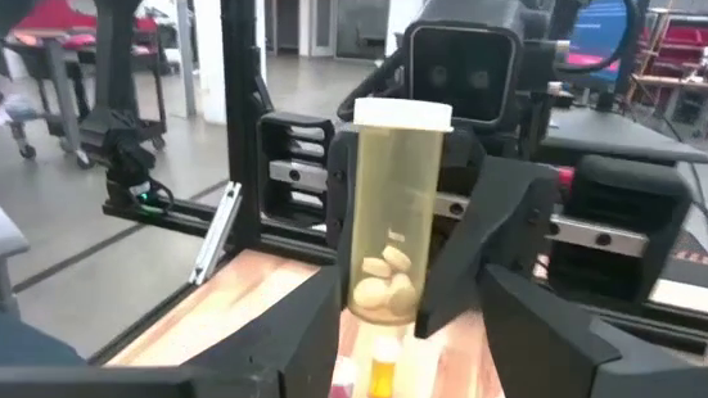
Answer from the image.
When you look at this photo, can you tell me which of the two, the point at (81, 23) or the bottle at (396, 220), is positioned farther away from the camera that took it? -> the point at (81, 23)
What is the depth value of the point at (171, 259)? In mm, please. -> The point at (171, 259) sits about 2135 millimetres away.
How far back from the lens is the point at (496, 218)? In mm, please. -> Somewhere near 141 millimetres.
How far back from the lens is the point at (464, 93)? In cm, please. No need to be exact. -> Around 19 centimetres.
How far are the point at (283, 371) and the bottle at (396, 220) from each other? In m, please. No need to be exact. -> Straight line: 0.06 metres.
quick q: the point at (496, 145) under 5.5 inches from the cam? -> no
